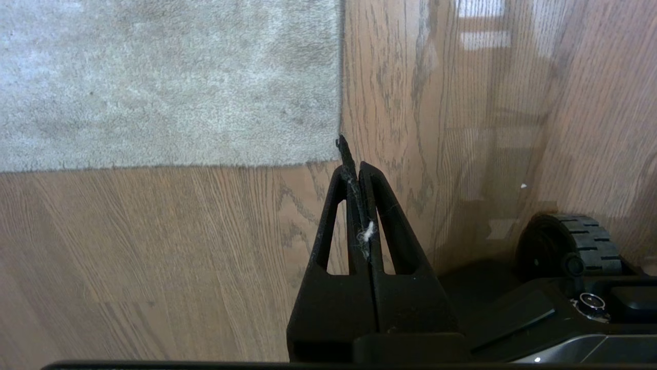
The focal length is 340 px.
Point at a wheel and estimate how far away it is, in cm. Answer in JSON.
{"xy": [557, 235], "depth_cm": 47.5}
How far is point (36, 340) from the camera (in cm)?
69.6
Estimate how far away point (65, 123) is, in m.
0.472
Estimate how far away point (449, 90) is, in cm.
45.2
